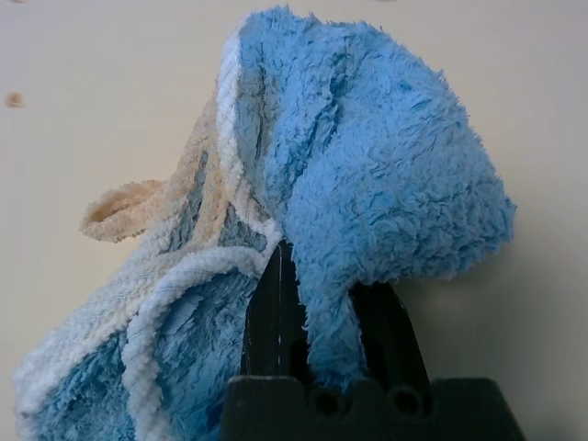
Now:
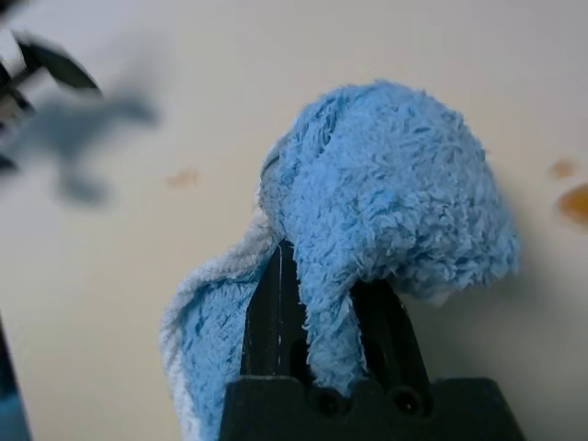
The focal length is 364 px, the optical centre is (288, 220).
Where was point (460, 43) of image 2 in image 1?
out of view
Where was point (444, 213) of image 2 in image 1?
moved
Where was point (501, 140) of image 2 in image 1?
out of view
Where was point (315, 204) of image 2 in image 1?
moved
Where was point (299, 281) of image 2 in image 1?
on the gripper
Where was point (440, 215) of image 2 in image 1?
moved
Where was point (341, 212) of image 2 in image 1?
moved
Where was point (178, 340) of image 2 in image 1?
moved
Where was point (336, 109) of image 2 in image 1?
moved
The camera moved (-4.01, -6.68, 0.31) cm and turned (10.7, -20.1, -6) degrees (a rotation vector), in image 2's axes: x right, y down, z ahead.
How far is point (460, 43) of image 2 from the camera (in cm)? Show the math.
In image 1: out of view, so can't triangulate
Estimated depth ≈ 21.9 cm
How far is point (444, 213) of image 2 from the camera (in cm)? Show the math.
In image 1: it moved, so can't triangulate
Estimated depth ≈ 8.1 cm
